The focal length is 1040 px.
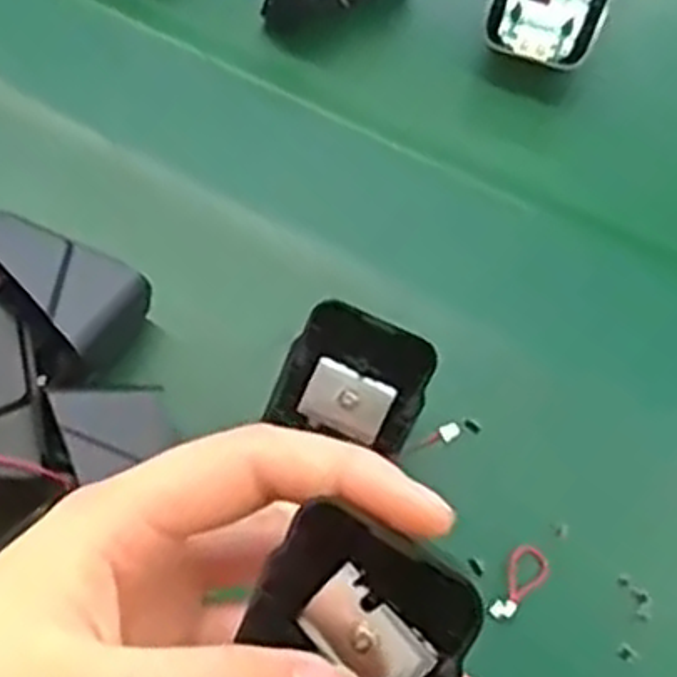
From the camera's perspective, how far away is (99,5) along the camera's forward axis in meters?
0.452

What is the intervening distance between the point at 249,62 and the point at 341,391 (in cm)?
16.2

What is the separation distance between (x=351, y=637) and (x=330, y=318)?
0.127 metres

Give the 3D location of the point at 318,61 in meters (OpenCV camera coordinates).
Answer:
(-0.008, -0.118, 0.437)

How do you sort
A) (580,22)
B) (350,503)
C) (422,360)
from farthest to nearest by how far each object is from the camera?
1. (580,22)
2. (422,360)
3. (350,503)

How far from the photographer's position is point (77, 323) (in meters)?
0.332

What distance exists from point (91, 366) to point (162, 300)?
77 millimetres

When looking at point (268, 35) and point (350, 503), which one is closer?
point (350, 503)

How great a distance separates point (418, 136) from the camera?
17.28 inches

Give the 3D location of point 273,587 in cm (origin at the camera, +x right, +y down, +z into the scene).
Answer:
(-1.4, 5.4, 22.9)

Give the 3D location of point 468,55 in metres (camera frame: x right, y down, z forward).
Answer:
(0.055, -0.119, 0.438)

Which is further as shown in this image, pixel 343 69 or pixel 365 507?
pixel 343 69

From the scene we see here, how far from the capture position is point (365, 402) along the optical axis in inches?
13.76

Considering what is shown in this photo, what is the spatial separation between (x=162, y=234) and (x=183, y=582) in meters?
0.206

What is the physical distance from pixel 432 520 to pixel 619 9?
0.295 m

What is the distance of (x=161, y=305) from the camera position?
425 mm

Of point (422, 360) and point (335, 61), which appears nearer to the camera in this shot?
point (422, 360)

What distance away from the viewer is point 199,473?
9.00 inches

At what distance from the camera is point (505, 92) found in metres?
0.436

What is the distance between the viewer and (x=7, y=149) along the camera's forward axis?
0.409 m

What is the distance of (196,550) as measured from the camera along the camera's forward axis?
0.818ft

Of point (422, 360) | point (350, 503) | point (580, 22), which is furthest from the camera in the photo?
point (580, 22)

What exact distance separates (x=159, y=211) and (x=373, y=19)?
0.124m
